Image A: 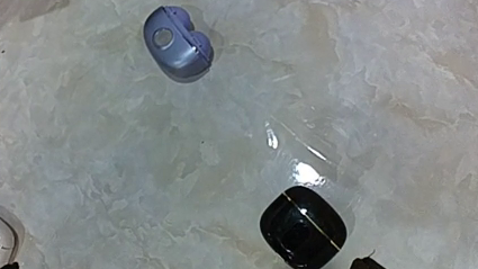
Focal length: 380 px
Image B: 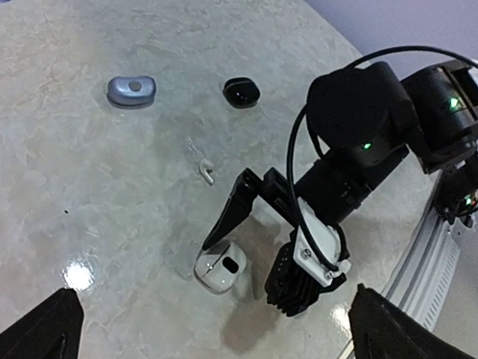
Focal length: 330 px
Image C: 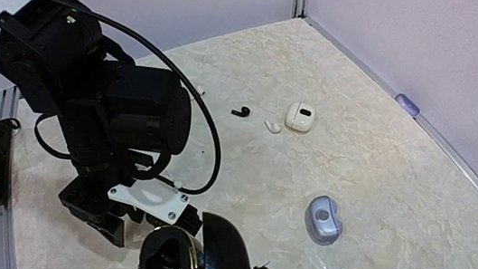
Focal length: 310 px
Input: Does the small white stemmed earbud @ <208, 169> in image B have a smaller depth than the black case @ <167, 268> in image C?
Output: no
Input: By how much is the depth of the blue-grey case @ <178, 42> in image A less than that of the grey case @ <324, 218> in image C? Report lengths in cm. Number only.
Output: 7.8
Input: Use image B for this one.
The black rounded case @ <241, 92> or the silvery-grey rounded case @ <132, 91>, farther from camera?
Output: black rounded case
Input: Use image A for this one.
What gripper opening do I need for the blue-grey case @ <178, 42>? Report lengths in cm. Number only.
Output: 3.7
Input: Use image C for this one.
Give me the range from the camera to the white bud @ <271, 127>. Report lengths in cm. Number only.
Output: 49.8
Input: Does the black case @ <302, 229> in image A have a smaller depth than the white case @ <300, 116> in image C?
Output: yes
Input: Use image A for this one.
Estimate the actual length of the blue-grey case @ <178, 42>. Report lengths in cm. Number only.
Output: 6.2
